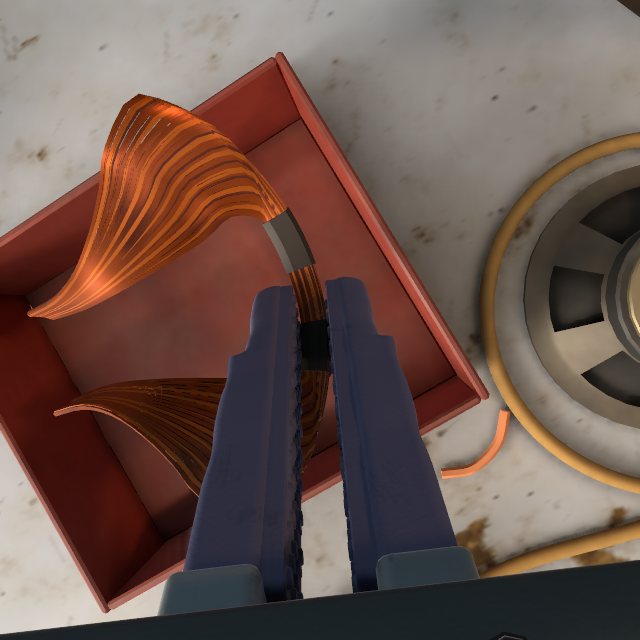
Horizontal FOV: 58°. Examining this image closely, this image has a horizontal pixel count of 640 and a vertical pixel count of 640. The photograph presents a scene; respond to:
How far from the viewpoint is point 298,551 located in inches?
3.71

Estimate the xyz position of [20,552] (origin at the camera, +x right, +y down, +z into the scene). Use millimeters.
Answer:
(-134, 104, 258)

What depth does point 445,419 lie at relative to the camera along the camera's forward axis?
18.2cm

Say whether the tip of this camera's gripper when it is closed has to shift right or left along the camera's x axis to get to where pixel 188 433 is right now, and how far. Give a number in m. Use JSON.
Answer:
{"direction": "left", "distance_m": 0.031}

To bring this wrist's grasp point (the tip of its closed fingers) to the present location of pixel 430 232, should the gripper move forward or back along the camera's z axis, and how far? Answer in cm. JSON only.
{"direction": "forward", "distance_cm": 6.7}

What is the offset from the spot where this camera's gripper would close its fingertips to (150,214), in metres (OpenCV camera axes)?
(-0.042, -0.024, -0.019)

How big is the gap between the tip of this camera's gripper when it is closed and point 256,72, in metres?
0.081

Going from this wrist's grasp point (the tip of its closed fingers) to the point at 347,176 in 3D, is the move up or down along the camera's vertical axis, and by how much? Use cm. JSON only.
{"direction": "up", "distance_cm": 4.3}

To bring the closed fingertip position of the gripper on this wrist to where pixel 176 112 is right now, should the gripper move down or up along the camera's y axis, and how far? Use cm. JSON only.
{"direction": "up", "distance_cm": 4.7}

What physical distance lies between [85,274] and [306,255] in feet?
0.194

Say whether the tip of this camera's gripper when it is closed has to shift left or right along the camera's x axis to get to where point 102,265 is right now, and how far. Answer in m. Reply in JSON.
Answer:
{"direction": "left", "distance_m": 0.055}

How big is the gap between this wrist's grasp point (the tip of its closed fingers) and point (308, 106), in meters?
0.067

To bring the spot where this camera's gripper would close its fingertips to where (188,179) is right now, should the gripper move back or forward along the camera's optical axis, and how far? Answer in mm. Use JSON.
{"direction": "back", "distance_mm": 18}

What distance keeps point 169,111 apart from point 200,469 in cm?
8.6

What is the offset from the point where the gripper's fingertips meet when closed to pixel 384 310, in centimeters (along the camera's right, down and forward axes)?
(2.9, 0.0, 6.7)

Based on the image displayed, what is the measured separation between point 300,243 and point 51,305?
2.84 inches

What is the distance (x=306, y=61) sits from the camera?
0.240 meters

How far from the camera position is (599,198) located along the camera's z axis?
224mm

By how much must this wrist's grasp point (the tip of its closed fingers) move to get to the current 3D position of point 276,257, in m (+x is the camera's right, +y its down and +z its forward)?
(-0.016, -0.023, 0.072)

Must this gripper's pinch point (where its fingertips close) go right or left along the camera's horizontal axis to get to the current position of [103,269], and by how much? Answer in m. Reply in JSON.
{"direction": "left", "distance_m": 0.055}
